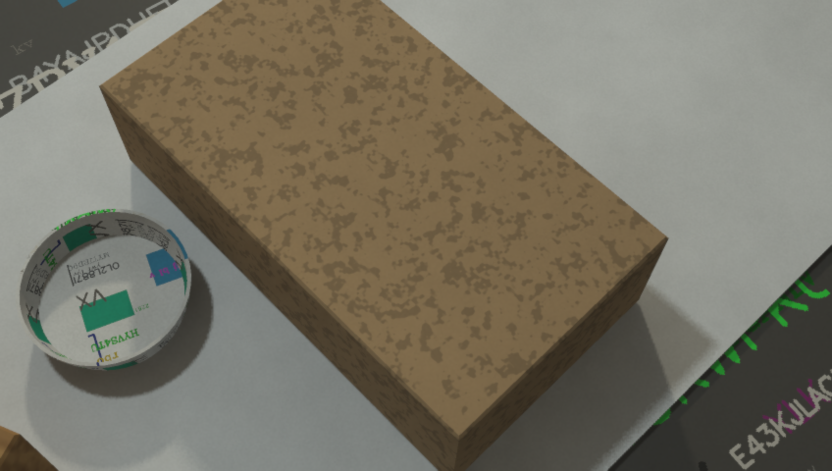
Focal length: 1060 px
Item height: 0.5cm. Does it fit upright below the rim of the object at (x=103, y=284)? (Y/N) Y
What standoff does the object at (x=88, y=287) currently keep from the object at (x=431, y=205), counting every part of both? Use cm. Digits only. 0.9
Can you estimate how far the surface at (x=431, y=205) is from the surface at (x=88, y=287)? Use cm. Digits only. 11.1
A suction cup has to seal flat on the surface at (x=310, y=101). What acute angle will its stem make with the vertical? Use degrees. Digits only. 0
